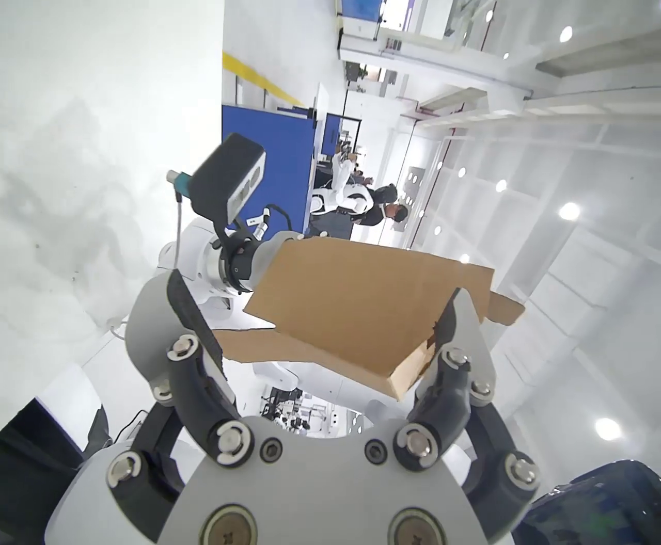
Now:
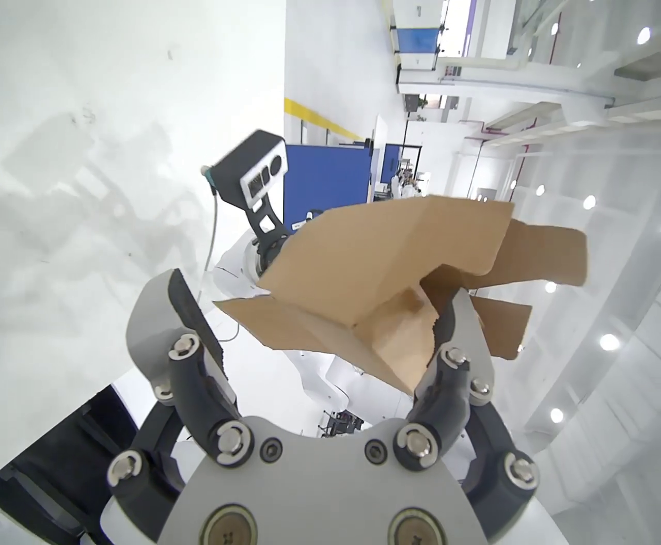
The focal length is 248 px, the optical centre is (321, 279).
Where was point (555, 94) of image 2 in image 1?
[483, 81]
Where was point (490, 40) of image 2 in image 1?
[429, 17]
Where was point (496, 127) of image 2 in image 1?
[429, 108]
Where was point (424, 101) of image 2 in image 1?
[364, 71]
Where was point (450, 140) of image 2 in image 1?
[386, 115]
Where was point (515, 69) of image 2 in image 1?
[450, 51]
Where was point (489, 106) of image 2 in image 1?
[424, 85]
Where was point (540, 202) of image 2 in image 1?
[461, 183]
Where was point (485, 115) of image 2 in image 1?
[419, 94]
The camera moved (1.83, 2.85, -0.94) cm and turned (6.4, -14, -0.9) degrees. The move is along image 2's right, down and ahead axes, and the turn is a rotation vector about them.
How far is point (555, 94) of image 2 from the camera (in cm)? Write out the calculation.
In image 1: (483, 81)
Lens distortion: too large to triangulate
Depth ≈ 440.1 cm
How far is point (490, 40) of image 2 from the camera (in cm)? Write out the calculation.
In image 1: (429, 17)
Lens distortion: too large to triangulate
Depth ≈ 495.0 cm
